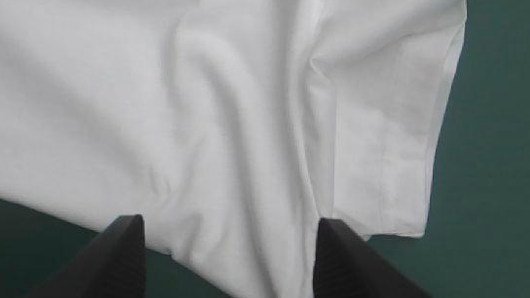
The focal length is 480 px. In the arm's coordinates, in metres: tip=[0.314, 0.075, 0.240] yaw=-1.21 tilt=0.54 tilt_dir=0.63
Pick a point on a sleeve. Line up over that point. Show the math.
Sleeve: pixel (402, 107)
Spot straight below the gripper: (265, 224)
Error right in the image: about 0.075 m
Error up in the image: about 0.067 m
Image right, in the arm's axes = (cos(yaw), sin(yaw)) = (cos(-1.21), sin(-1.21)) = (0.353, -0.936)
Image up, in the arm's axes = (-sin(yaw), cos(yaw)) = (0.936, 0.353)
Move = error right * image right + error up * image up = 0.075 * (0.353, -0.936) + 0.067 * (0.936, 0.353) = (0.089, -0.047) m
New position = tip + move = (0.314, 0.075) + (0.089, -0.047) = (0.403, 0.028) m
Length of the move = sqrt(0.089^2 + (-0.047)^2) = 0.101 m
Lined up before moving (within 0.02 m)? 0.101 >= 0.02, so no
